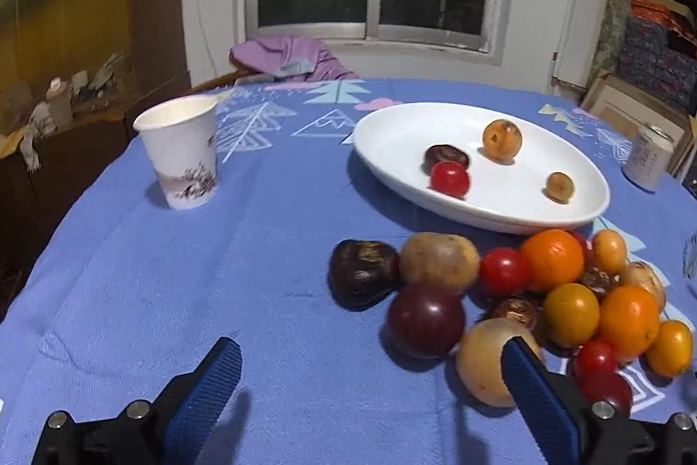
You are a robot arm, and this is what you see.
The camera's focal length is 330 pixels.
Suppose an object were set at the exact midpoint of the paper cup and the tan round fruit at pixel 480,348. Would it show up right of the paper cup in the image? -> yes
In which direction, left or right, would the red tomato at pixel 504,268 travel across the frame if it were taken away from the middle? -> right
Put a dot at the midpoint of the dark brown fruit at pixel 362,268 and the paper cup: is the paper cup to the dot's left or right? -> left
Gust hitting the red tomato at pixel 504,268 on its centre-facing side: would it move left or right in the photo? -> right
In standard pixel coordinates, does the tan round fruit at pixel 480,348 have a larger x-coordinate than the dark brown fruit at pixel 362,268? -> yes
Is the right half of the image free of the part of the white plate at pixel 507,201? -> no
